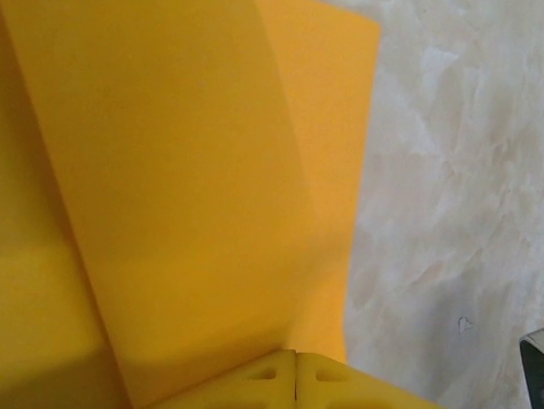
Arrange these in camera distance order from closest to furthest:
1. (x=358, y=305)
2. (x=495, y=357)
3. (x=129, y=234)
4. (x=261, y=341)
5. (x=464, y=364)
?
(x=129, y=234) < (x=261, y=341) < (x=358, y=305) < (x=464, y=364) < (x=495, y=357)

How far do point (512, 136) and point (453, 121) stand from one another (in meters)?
0.06

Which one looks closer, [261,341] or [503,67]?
[261,341]

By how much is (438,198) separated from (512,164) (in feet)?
0.22

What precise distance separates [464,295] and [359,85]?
0.11 m

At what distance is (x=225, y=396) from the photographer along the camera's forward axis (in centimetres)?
7.1

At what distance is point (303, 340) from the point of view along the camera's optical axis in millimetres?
96

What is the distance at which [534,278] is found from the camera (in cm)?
24.2

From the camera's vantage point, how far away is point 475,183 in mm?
156

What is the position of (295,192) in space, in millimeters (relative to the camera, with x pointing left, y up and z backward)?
(-5, 2, -85)

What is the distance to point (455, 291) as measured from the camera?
159mm

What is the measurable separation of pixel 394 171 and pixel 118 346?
7.8cm

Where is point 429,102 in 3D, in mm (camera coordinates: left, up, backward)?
(-44, 28, -123)

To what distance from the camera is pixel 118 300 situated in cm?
6.5

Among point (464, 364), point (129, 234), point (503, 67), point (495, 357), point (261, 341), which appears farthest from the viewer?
point (495, 357)

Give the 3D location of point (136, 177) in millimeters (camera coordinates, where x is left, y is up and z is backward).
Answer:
(19, 4, -63)

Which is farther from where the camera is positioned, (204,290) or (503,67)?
(503,67)

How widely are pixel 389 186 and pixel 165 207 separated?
6.7 cm

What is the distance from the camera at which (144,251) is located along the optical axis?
0.215 ft

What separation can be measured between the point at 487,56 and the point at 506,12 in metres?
0.02

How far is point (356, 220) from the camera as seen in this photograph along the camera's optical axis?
0.11 meters

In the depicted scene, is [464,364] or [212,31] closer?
[212,31]

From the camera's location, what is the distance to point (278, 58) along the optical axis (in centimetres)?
7.8
